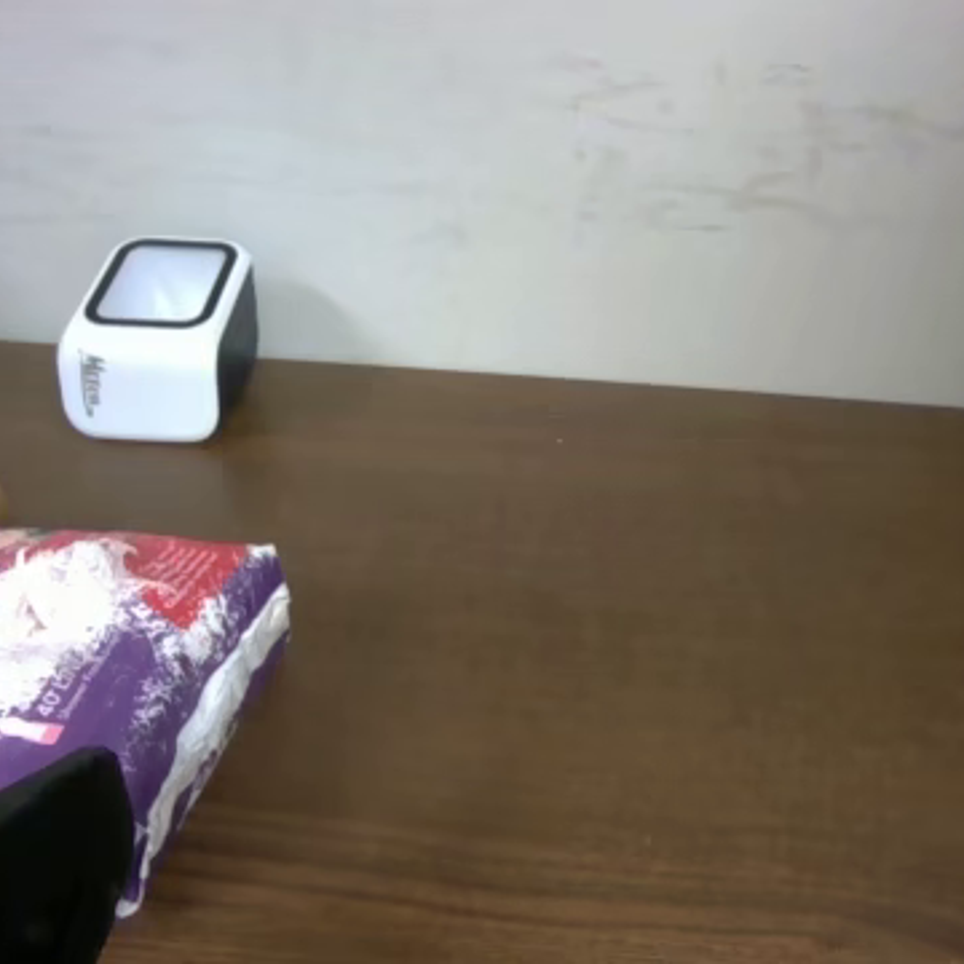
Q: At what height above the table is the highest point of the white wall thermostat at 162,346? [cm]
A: 8.7 cm
